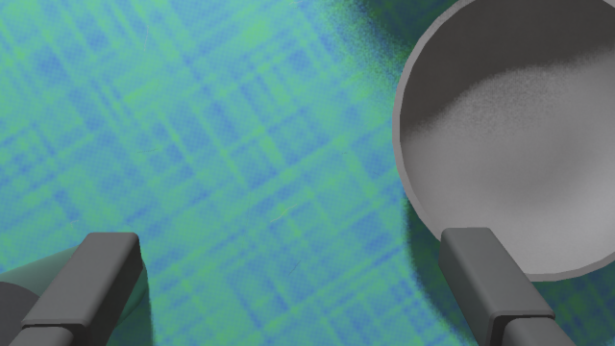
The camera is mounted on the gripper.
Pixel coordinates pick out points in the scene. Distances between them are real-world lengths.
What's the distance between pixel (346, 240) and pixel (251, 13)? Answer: roughly 0.105 meters
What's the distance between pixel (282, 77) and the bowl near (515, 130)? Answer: roughly 0.103 meters
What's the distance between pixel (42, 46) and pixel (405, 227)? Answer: roughly 0.170 meters
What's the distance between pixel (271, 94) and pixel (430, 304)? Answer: roughly 0.114 meters
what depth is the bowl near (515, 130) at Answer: 0.217 meters, roughly.
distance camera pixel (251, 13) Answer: Its depth is about 0.213 meters.
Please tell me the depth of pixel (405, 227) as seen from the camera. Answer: Depth: 0.218 meters.
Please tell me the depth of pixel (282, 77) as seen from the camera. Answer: I'd estimate 0.214 meters.
